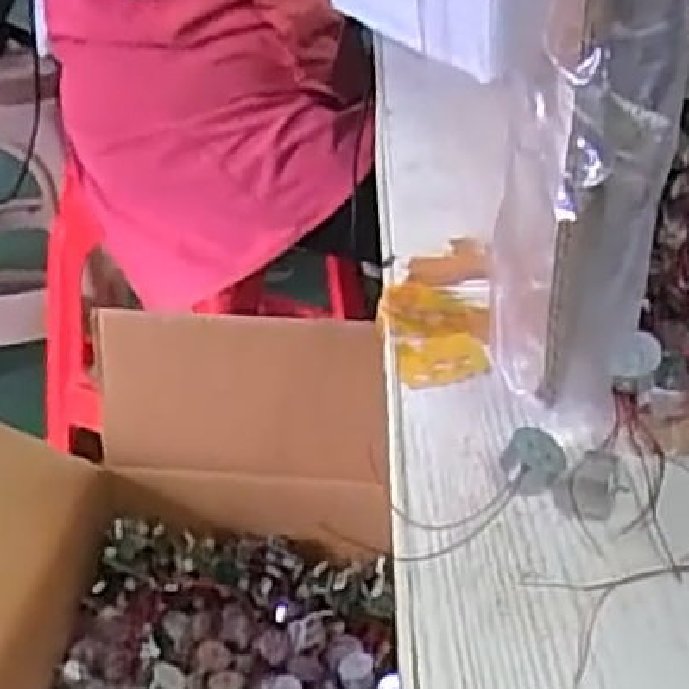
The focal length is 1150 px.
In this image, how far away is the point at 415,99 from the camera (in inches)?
36.57

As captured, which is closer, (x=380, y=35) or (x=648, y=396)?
(x=648, y=396)

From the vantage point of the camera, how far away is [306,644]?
814mm

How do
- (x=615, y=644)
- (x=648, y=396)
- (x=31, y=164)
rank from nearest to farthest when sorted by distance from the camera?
(x=615, y=644)
(x=648, y=396)
(x=31, y=164)

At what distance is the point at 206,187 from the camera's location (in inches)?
51.77

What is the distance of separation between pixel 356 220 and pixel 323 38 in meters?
0.21

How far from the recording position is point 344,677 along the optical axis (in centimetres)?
78.9

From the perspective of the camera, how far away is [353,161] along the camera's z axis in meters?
1.27

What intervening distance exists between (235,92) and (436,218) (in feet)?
2.15

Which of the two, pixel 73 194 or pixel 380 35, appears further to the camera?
pixel 73 194

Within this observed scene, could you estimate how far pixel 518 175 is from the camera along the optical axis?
1.489 feet

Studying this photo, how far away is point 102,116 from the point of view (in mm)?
1383

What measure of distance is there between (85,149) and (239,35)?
27.9 centimetres

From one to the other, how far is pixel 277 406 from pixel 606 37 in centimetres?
49.1

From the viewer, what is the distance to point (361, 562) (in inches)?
34.06

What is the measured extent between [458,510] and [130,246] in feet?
3.46

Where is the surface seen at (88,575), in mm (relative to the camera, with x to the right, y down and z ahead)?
(-191, 173, 878)

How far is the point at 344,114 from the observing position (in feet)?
4.29

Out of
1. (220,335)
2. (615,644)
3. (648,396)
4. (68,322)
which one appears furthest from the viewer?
(68,322)

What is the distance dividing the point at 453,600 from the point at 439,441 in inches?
3.67

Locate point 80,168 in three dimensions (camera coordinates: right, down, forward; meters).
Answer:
(-0.325, -0.217, 1.423)

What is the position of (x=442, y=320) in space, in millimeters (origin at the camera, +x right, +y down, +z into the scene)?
(49, -12, 574)

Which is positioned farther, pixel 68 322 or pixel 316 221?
pixel 68 322
